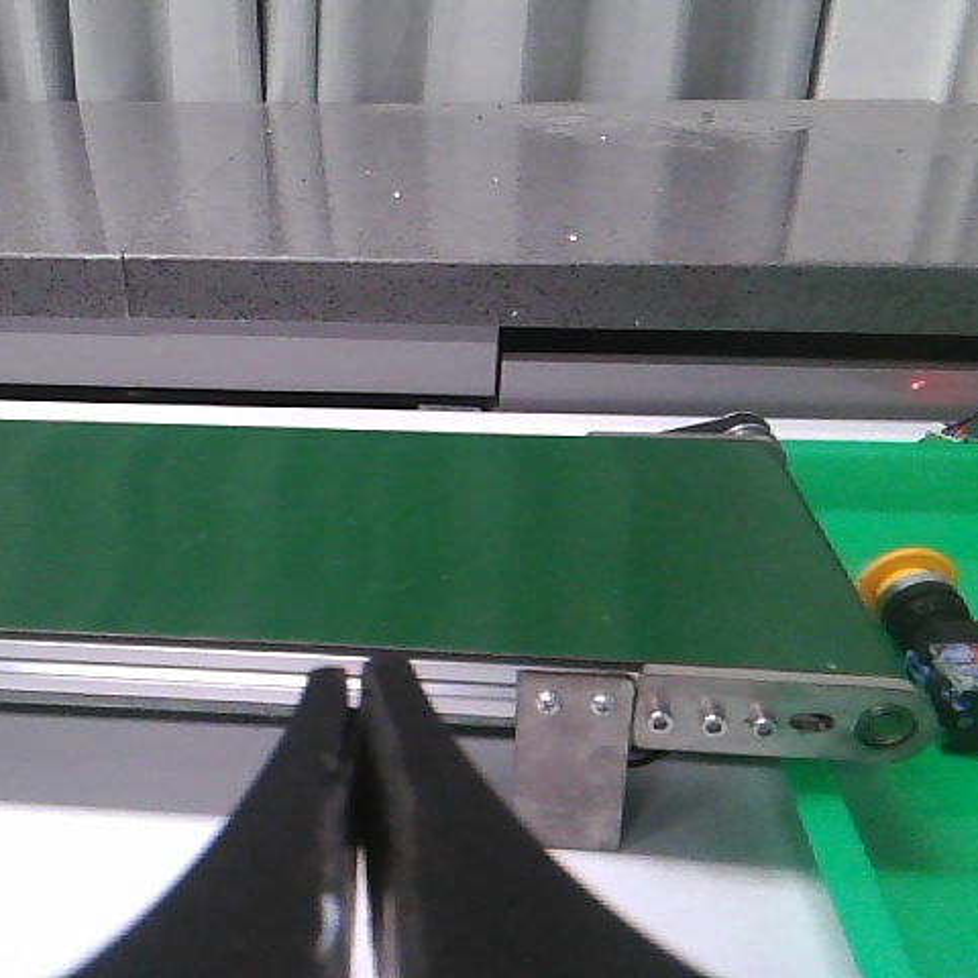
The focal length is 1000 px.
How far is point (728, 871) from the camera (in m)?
0.311
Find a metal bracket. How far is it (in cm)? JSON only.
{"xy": [579, 756], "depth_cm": 30.2}
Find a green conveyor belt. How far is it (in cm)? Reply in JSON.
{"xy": [257, 538], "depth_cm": 35.4}
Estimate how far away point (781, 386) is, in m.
0.593
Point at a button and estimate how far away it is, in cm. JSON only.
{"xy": [928, 618], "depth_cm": 36.9}
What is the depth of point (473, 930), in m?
0.065
